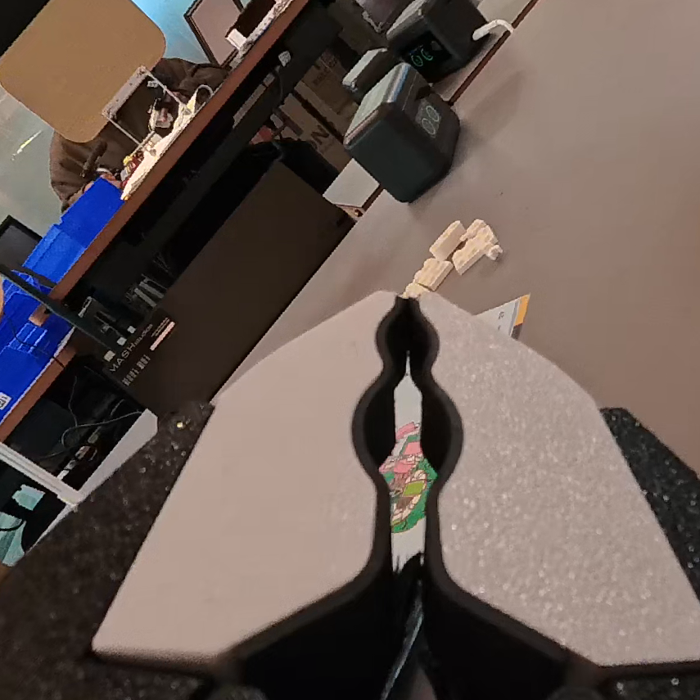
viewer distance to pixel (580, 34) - 39.1 centimeters
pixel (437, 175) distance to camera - 42.1 centimeters
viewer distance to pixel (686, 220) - 20.8 centimeters
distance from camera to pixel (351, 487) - 8.2 centimeters
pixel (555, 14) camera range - 45.8 centimeters
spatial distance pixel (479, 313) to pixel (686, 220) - 9.3 centimeters
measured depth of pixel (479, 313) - 27.8 centimeters
